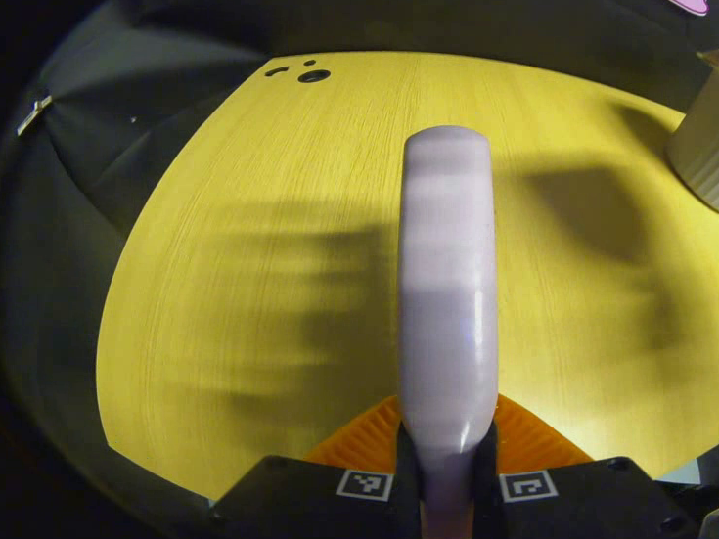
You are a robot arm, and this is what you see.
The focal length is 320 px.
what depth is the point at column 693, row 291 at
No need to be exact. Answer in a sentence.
It's 18 cm away.
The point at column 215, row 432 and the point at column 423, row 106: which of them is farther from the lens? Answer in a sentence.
The point at column 423, row 106 sits farther back.
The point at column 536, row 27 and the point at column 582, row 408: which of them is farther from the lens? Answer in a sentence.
The point at column 536, row 27 sits farther back.
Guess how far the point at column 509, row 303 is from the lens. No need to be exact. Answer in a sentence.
It's 22 cm away.
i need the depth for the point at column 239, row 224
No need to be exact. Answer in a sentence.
The depth is 28 cm.
